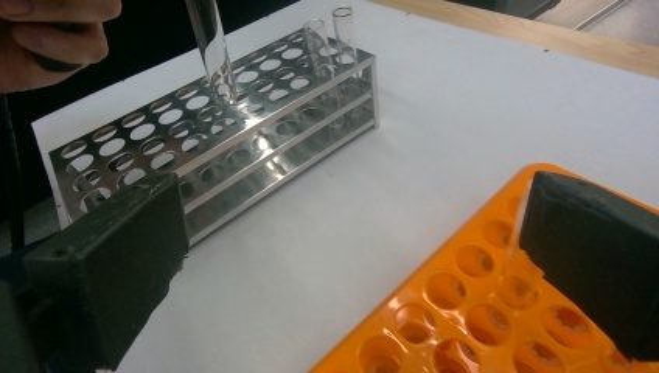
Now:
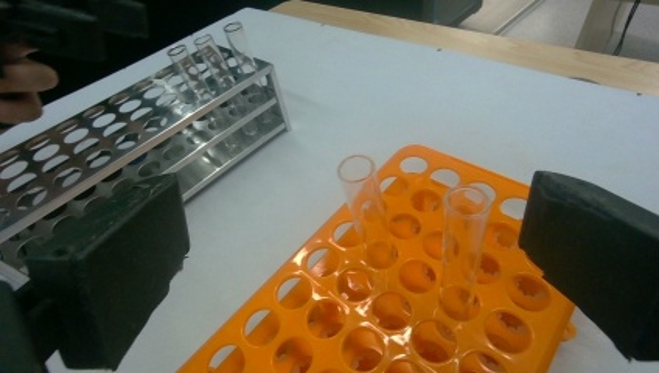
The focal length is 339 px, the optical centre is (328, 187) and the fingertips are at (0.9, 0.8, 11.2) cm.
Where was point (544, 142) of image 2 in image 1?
out of view
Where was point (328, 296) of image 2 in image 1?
[444, 339]
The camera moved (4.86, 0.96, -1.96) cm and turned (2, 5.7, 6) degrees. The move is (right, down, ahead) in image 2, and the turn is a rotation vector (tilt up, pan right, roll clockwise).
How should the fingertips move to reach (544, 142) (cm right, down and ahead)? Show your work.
Same point in image 1: out of view, so can't triangulate
Depth ≈ 28.2 cm
Right of the camera ≈ 18.2 cm
Down from the camera ≈ -3.8 cm
Offset = (right, down, depth) - fingertips = (18.2, -3.8, 28.2) - (0.9, 0.8, 11.2) = (17.3, -4.6, 17.0) cm
Between the fingers? no
